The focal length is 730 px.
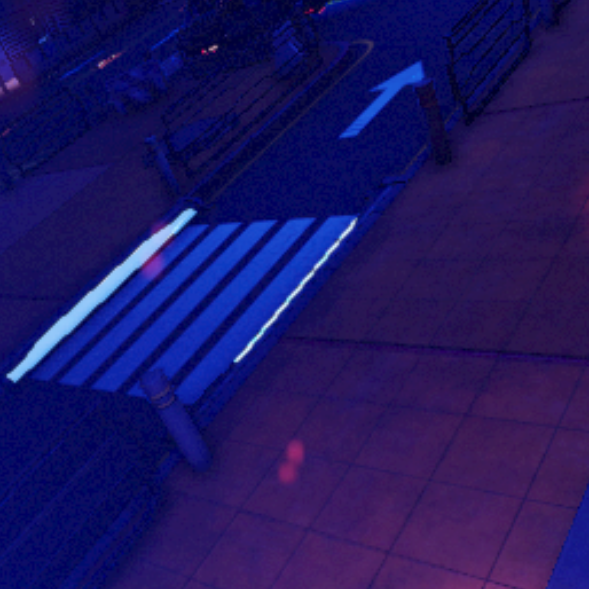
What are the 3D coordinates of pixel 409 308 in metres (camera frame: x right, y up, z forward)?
(1.11, -0.18, 7.48)

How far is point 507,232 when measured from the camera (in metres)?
8.00

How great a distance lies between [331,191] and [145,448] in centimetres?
604

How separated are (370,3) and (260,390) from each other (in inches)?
619

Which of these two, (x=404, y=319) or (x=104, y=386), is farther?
(x=104, y=386)

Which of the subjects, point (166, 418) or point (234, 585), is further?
point (166, 418)

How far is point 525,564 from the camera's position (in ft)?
15.1

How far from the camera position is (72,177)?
16784 mm

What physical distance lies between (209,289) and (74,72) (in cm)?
2528

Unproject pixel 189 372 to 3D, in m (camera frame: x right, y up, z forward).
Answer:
(-1.24, -0.93, 8.33)

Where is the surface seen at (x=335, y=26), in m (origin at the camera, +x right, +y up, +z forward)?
(0.94, 6.69, 19.69)

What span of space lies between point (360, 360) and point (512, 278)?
1.66 meters

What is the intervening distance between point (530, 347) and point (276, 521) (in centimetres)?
260

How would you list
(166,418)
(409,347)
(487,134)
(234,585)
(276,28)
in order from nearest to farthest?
(234,585) < (166,418) < (409,347) < (487,134) < (276,28)

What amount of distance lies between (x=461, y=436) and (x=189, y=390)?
11.0ft

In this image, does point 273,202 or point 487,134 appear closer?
point 487,134

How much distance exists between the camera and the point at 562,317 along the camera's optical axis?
6525 mm

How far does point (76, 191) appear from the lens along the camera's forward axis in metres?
15.7

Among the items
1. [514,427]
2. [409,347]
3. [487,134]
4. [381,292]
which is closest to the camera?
[514,427]

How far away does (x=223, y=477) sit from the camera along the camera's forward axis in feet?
20.6

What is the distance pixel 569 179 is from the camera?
8.45 meters

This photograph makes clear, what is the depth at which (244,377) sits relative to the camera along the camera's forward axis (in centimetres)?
750

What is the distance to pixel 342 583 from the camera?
4.93 meters
